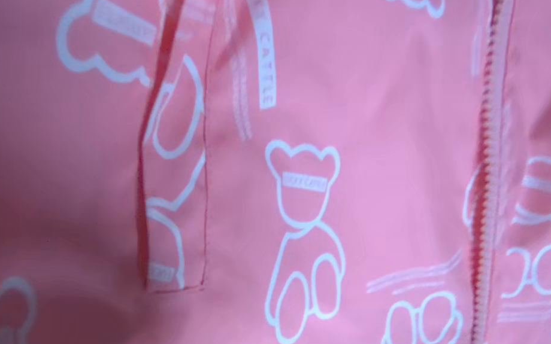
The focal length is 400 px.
<question>how far behind pixel column 215, row 29, depth-wise, is pixel column 538, row 26, in inches? Round it. Format: JSON</question>
<answer>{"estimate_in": 3}</answer>
<question>Can you tell me which is farther away, pixel column 292, row 302 or pixel column 67, row 267? Format: JSON</question>
<answer>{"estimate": "pixel column 292, row 302"}</answer>
<question>Is pixel column 427, row 139 nearer to the point the photo was taken from than pixel column 326, row 183? Format: JSON</question>
<answer>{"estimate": false}</answer>
<question>What's the distance between pixel column 326, row 183 and pixel column 158, row 26, in inches? Round it. Format: JSON</question>
<answer>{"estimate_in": 3}</answer>
